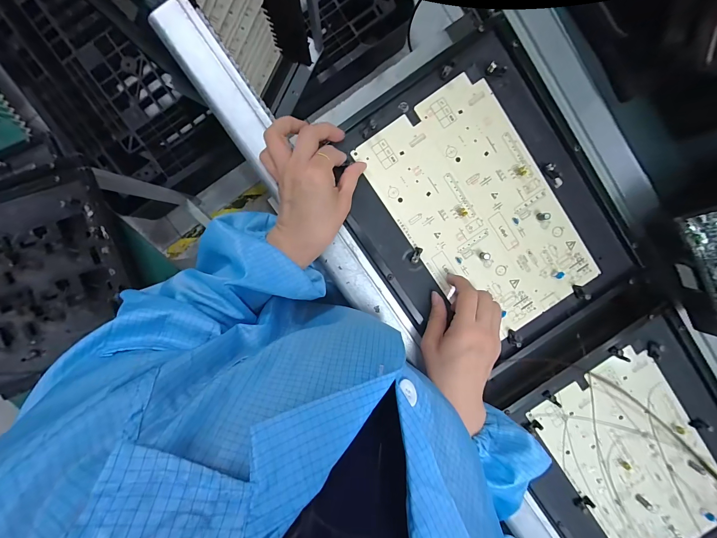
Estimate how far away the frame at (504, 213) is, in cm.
35.9
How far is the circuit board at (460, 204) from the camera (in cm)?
36.2
